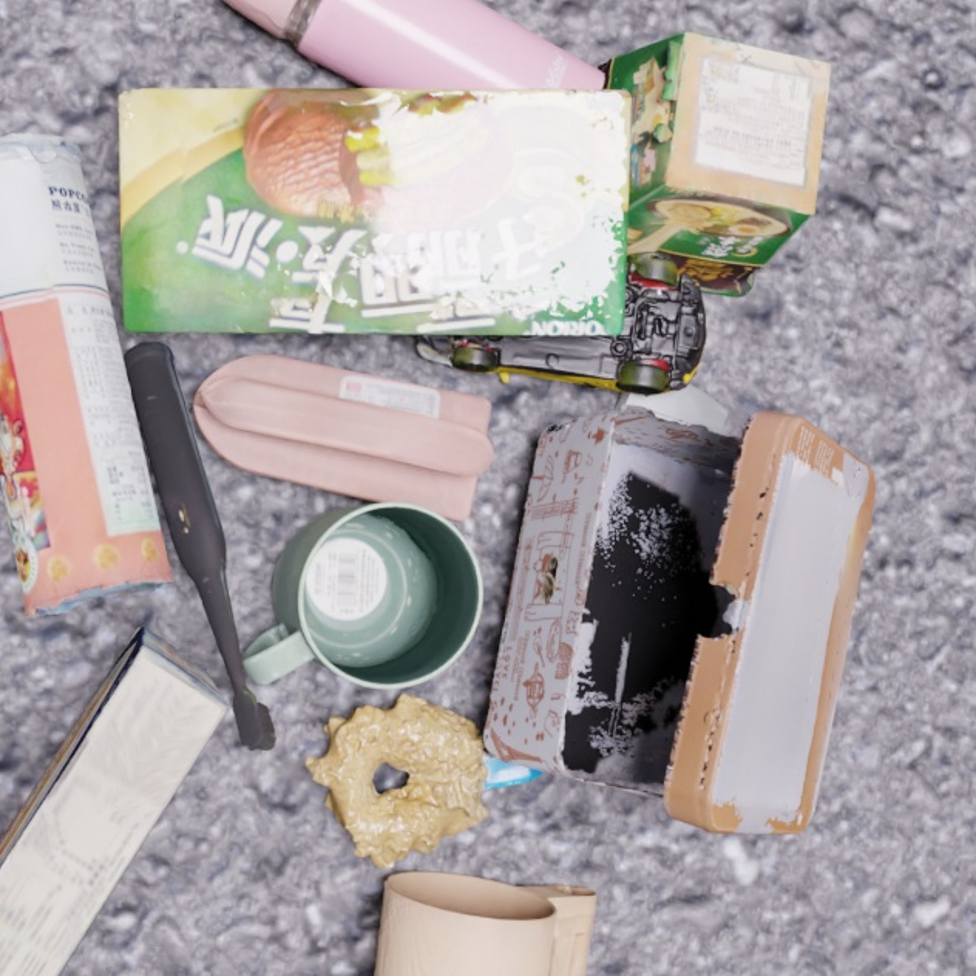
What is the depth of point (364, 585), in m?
0.628
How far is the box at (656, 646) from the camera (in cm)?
64.7
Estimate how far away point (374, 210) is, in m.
0.646
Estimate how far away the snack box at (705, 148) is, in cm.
72.3
